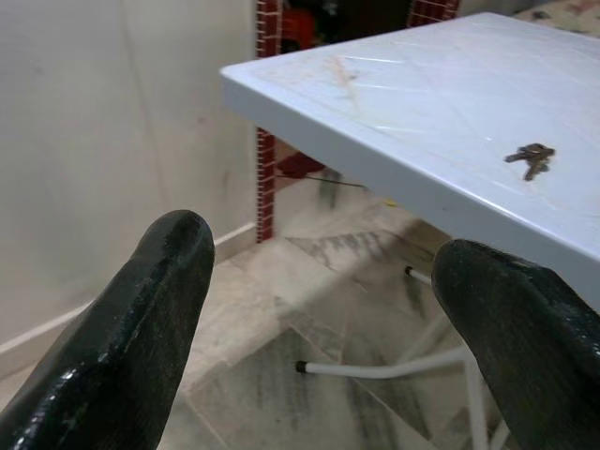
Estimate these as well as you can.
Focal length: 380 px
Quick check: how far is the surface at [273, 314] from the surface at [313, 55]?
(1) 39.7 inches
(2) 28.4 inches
2
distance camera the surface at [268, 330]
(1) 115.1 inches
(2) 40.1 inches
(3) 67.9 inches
2
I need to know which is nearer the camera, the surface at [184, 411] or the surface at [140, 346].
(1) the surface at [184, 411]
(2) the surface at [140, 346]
2
